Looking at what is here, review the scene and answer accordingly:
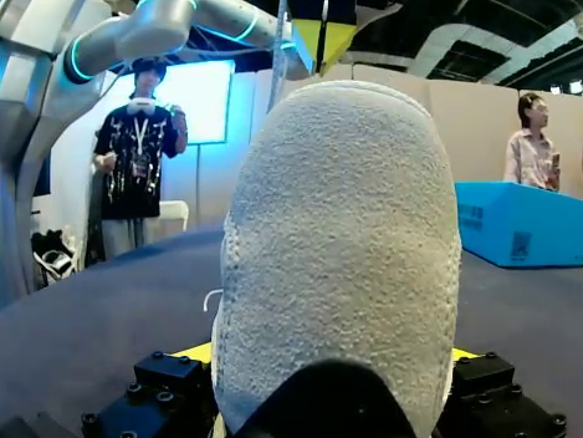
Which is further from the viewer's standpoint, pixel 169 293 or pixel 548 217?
pixel 548 217

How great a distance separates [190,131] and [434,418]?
1.972 meters

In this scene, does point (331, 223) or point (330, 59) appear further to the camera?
point (330, 59)

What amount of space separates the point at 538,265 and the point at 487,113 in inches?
72.40

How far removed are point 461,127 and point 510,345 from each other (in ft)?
6.621

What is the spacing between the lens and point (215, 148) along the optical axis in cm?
178.9

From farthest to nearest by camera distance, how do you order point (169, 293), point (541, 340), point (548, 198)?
point (548, 198) > point (169, 293) > point (541, 340)

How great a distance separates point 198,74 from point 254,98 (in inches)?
19.68

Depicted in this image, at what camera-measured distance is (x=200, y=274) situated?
0.993 feet

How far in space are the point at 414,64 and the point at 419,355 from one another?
5710 mm

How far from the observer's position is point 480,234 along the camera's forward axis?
389 millimetres

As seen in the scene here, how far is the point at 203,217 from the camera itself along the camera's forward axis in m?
1.823

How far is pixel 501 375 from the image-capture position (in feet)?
0.166

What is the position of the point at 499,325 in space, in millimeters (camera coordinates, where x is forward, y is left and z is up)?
(158, -176, -88)

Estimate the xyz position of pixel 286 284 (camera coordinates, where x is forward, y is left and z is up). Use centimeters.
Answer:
(5.4, 0.1, -1.4)

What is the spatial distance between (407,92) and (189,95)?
5.384ft

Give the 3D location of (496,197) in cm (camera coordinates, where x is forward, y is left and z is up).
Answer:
(34.3, -34.2, 4.7)

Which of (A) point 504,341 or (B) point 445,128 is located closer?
(A) point 504,341

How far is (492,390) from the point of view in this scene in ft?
0.162

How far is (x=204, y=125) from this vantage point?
1.726m

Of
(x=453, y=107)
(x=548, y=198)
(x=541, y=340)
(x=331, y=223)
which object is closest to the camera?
(x=331, y=223)

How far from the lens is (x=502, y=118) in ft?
4.731

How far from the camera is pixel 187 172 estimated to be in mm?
1798
